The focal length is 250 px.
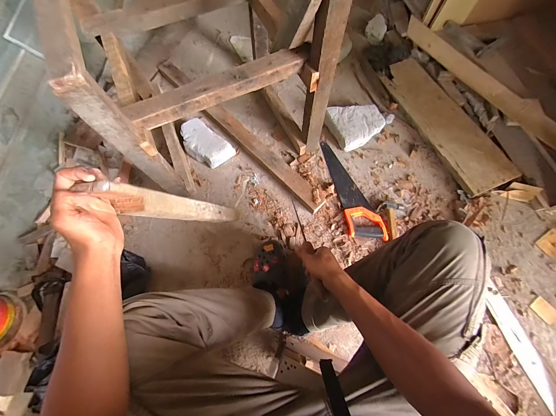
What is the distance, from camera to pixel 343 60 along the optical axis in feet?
3.768

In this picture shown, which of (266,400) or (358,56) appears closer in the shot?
(266,400)

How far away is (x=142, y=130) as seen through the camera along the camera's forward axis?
0.622m

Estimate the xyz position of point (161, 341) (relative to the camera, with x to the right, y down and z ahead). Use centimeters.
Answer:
(-16.9, 19.4, 36.4)

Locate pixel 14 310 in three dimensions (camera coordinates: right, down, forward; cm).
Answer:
(-81.4, 31.7, 77.7)

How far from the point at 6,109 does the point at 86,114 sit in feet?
2.346

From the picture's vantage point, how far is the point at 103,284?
318 mm

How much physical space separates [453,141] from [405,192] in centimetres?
26.0

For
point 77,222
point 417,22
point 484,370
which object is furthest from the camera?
point 417,22

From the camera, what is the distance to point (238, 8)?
1.244m

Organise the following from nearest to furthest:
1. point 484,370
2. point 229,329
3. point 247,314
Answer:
point 229,329 → point 247,314 → point 484,370

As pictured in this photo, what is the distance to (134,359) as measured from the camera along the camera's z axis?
1.083ft

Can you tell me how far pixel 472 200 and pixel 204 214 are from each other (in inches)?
35.69

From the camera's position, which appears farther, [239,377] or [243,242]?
[243,242]

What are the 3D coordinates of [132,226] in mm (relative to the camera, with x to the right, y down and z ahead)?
(-512, 65, 883)

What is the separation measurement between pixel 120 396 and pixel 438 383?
40.2 cm

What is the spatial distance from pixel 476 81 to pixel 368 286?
1013 mm

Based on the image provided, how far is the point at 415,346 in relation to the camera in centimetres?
37.2

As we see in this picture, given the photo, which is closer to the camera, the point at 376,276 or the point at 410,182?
the point at 376,276

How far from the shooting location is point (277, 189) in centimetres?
93.0

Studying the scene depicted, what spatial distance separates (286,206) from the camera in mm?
905

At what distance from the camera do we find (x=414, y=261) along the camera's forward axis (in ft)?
1.541

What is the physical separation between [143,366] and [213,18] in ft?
4.840
